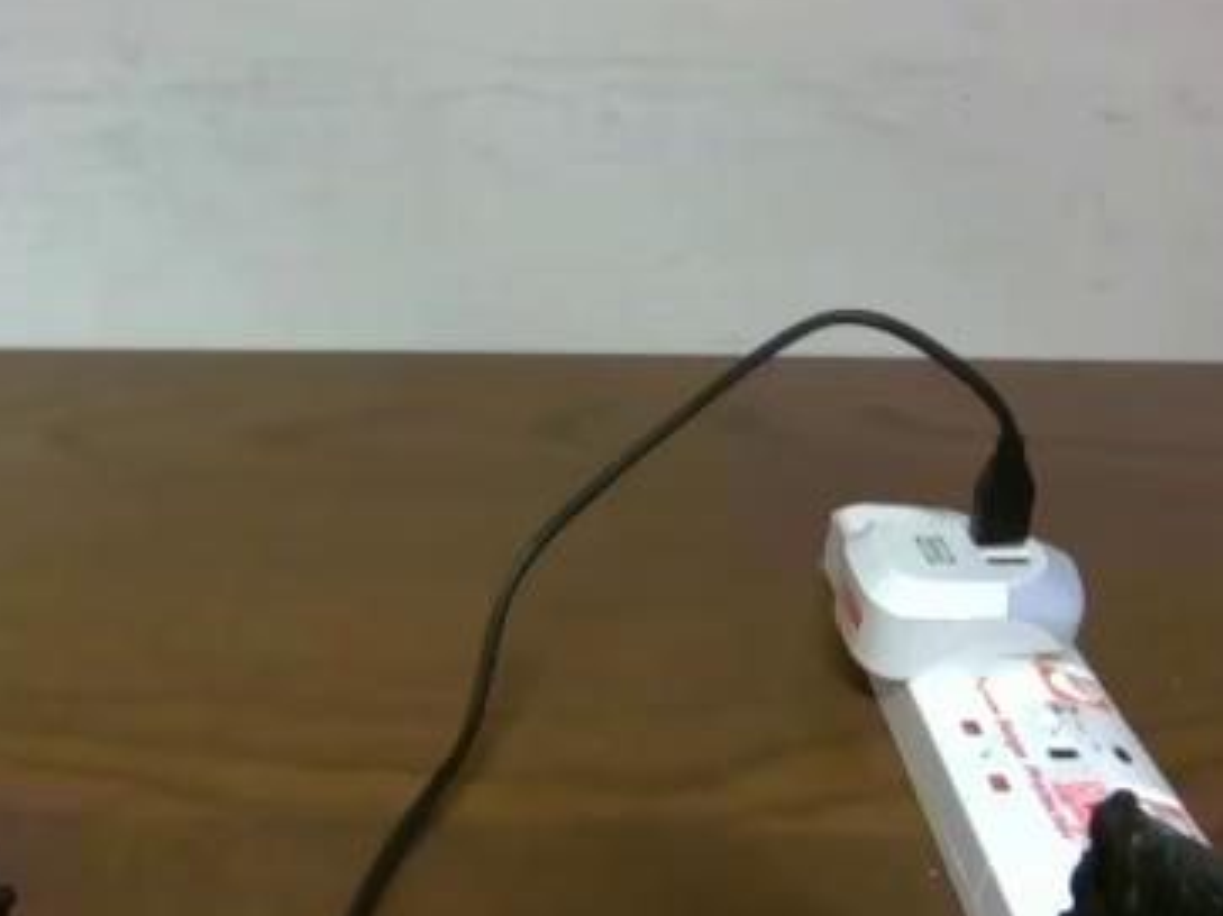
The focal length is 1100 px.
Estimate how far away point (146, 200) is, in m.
0.58
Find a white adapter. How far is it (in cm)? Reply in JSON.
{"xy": [958, 614], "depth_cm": 31.2}
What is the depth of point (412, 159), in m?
0.57
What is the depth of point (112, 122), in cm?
56.4
